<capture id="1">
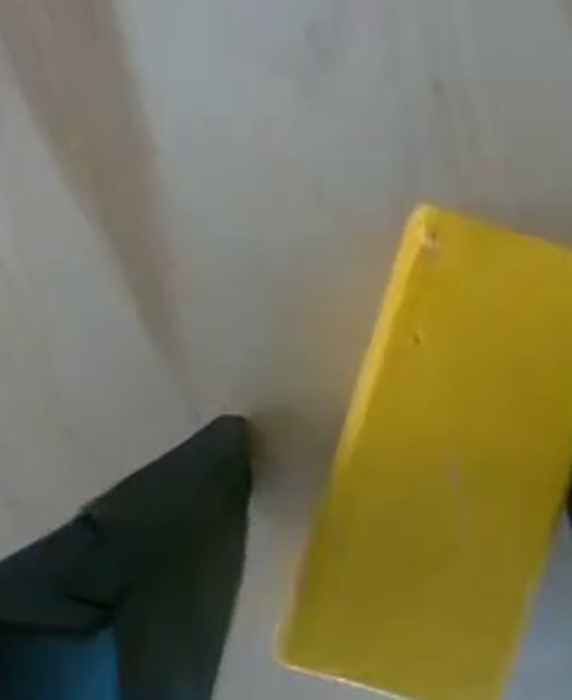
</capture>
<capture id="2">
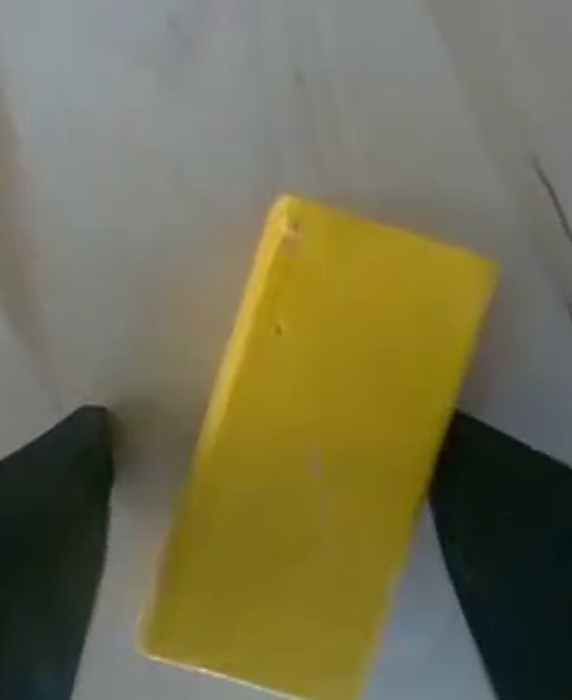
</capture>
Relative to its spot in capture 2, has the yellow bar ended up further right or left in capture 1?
right
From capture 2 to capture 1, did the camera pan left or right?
left
